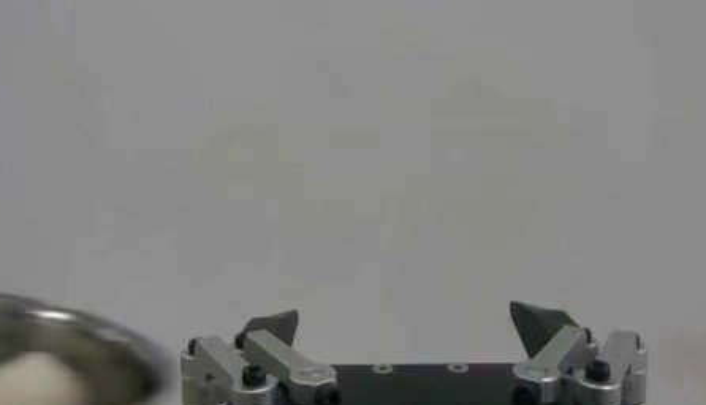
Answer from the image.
What's the distance to the spot at (98, 7) from the camera position, in inches? Return JSON. -> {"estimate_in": 26.1}
What's the distance to the spot at (68, 26) from the camera position, in inches? Return JSON. -> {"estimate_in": 26.5}
What's the distance to the spot at (95, 162) from the camera position, in inches? Return JSON. -> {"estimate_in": 26.0}
What's the distance to the spot at (337, 271) from the camera position, in inches? Return JSON. -> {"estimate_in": 22.8}
What's the distance to the spot at (432, 100) from the camera position, in inches? Return JSON. -> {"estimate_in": 21.9}
